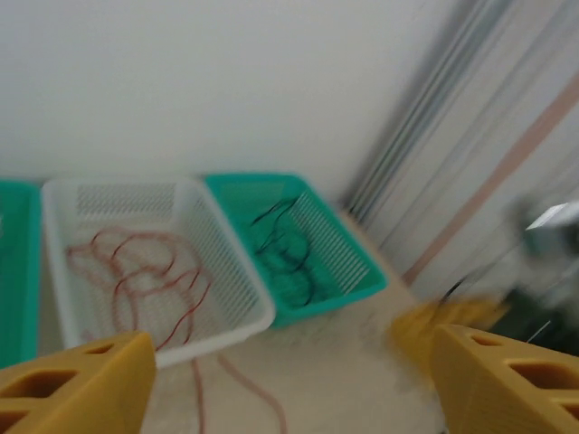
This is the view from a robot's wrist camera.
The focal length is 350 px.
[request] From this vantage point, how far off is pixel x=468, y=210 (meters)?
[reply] around 0.803 meters
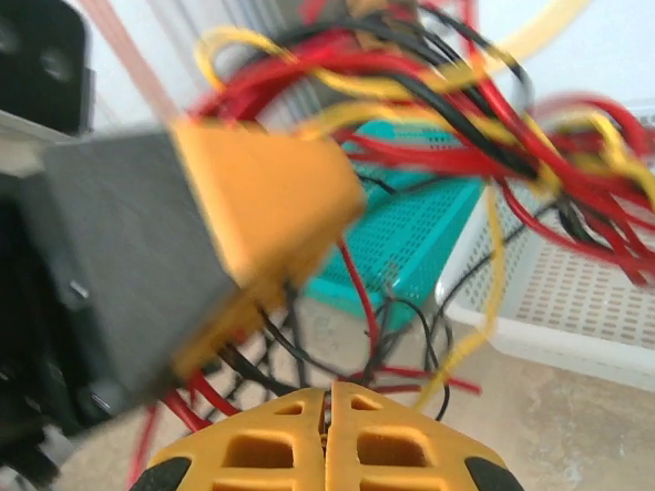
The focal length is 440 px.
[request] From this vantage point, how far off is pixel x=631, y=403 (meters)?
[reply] around 0.371 meters
